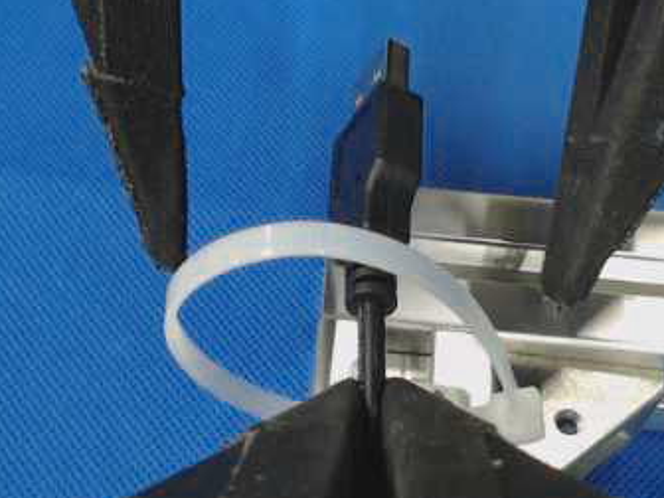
Looking at this photo, what's the depth of the point at x=210, y=52? Use a full sentence.
=> The z-distance from the camera to the point at x=210, y=52 is 28.0 centimeters.
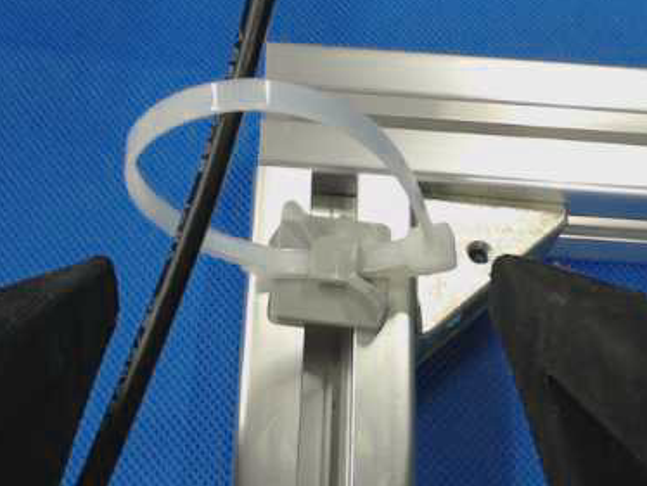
Looking at this photo, what's the depth of the point at x=544, y=417? Use a full sentence.
=> The z-distance from the camera to the point at x=544, y=417 is 13.9 centimeters.
